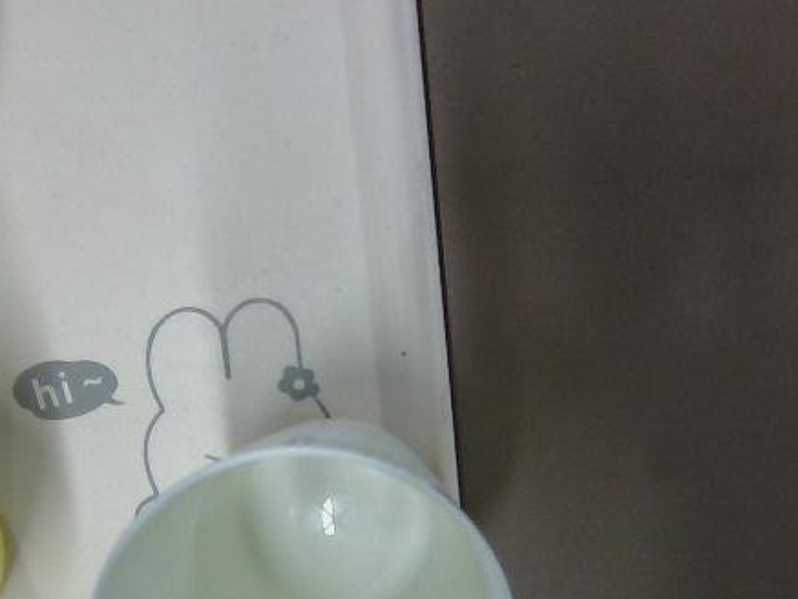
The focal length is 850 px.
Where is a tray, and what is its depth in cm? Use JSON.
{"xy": [271, 154], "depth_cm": 22.0}
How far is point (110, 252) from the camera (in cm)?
22.4
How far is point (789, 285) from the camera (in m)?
0.226
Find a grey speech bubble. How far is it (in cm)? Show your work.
Location: (64, 389)
Edges: (13, 397), (118, 381)
Size in pixels = √((118 − 13)² + (397 − 381)²) = 106 px
Real size ≈ 2.9 cm
Depth = focal length × real size ÷ size in pixels = 850 × 2.9 ÷ 106 = 23.3 cm
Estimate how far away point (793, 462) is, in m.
0.233
